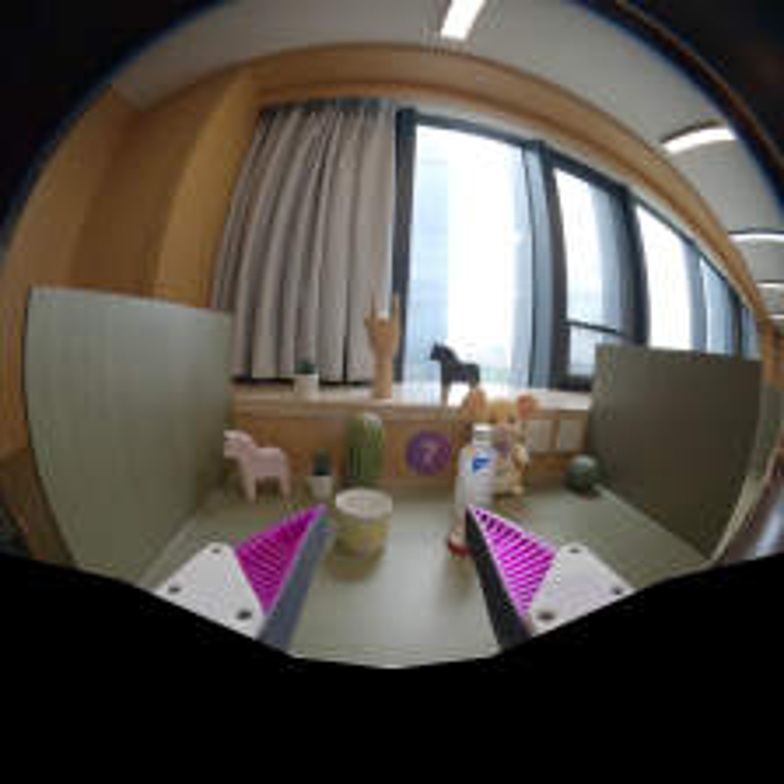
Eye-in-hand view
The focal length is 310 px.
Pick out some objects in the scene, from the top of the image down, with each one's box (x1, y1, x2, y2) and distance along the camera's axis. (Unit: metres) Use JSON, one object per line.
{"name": "gray curtain", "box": [214, 98, 396, 382], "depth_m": 0.925}
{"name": "wooden hand model", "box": [364, 290, 399, 399], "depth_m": 0.788}
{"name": "black horse figurine", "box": [430, 343, 480, 402], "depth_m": 0.797}
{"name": "small potted plant", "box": [294, 357, 318, 399], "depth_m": 0.711}
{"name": "plush mouse toy", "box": [458, 388, 539, 494], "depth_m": 0.658}
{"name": "tall green cactus", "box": [346, 413, 385, 490], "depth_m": 0.642}
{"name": "clear plastic bottle", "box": [448, 424, 497, 556], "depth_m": 0.450}
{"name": "pink horse figurine", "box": [224, 430, 290, 500], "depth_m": 0.584}
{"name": "small potted plant", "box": [308, 452, 332, 500], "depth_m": 0.629}
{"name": "round green cactus", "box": [567, 455, 598, 494], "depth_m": 0.659}

